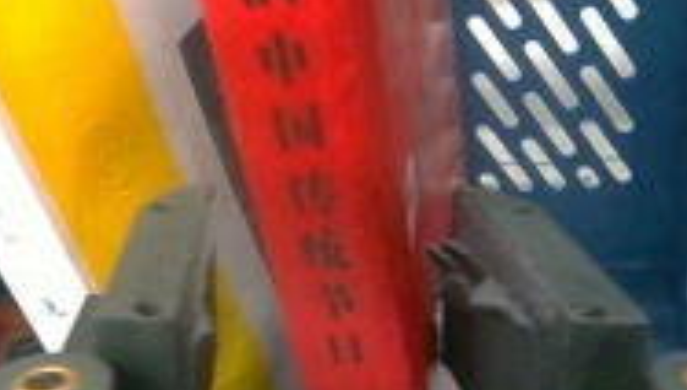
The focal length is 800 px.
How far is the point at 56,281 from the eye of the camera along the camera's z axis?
0.123 metres

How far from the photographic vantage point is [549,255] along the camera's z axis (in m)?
0.085

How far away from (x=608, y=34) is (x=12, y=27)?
0.618 feet

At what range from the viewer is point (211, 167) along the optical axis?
6.53 inches

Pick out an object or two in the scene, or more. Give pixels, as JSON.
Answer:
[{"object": "red book", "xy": [317, 123]}]

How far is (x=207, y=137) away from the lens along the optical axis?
165 millimetres

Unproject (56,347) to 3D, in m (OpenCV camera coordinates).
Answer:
(-0.048, 0.026, 0.130)

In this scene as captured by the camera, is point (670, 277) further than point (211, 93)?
Yes

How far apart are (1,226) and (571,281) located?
8.3cm

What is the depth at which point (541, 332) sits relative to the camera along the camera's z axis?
76mm

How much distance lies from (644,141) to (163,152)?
176mm

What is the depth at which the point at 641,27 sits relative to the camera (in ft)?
0.806

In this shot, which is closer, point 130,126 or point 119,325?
point 119,325

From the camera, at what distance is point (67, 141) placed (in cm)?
12.1

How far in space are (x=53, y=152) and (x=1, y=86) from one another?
1.4cm

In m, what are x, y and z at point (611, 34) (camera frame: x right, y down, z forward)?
(0.079, -0.048, 0.248)

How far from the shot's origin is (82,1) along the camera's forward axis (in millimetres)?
127

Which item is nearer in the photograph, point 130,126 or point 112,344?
point 112,344
